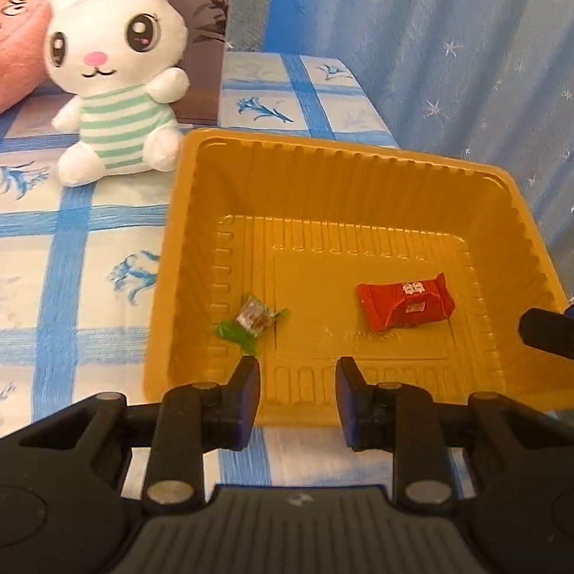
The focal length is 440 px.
Moving the red wrapped snack over to the white bunny plush requires a horizontal shift in the frame to the left.
Horizontal move in the image needed to bring the red wrapped snack to the small green wrapped candy: left.
Toward the red wrapped snack, the white bunny plush must move in the image in this vertical direction: down.
The orange plastic tray at pixel (501,205), as compared with the red wrapped snack, is found further to the right in the image.
Toward the white bunny plush, the small green wrapped candy must move in the image in this vertical direction: up.
the on-screen vertical direction for getting the orange plastic tray at pixel (501,205) to the red wrapped snack is down
